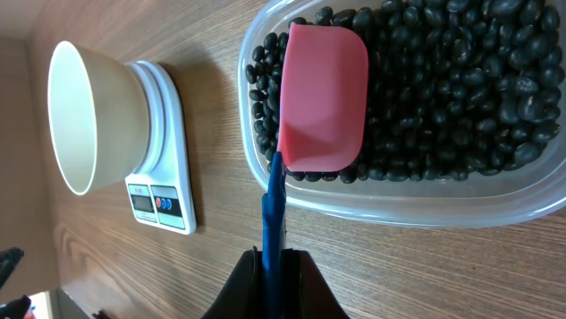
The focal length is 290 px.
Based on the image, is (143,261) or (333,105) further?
(143,261)

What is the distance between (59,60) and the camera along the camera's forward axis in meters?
0.33

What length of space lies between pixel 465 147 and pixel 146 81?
0.32 meters

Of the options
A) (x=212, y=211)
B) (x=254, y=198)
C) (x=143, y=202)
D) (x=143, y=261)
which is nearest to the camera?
(x=254, y=198)

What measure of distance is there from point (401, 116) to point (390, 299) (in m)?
0.14

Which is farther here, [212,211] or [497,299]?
[212,211]

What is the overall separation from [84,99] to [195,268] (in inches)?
10.55

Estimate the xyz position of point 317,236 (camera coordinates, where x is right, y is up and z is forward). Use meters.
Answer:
(0.029, -0.064, 0.244)

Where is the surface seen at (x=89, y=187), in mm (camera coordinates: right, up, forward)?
(-200, -29, 296)

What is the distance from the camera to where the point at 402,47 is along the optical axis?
0.15m

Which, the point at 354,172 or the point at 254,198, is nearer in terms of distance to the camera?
the point at 354,172

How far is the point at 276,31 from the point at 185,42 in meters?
0.21

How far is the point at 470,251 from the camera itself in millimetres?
174

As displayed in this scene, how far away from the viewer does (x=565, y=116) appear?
0.378 feet

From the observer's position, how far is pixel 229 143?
30.3 centimetres

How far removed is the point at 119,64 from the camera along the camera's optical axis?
311 mm

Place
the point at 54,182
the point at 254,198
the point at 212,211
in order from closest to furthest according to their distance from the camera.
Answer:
1. the point at 254,198
2. the point at 212,211
3. the point at 54,182

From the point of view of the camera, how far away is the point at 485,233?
16.8 centimetres

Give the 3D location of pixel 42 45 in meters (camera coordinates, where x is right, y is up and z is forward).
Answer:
(-0.626, 0.297, 0.737)

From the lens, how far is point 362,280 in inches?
8.74

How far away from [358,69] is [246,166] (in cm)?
18.1

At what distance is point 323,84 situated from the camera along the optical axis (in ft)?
0.42

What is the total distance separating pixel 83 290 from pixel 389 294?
2.778 ft
